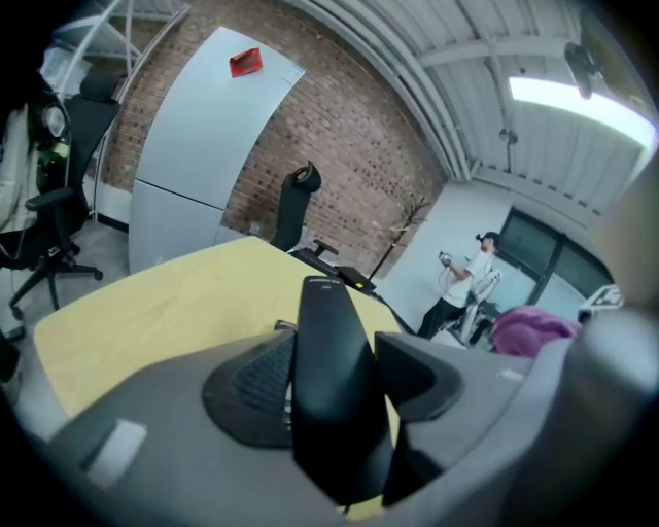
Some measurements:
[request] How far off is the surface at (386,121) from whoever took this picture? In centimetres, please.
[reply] 131
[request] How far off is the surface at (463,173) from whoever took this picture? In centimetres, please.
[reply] 168
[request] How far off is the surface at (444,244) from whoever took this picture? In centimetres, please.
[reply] 205
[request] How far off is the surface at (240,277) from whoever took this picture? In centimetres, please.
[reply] 30
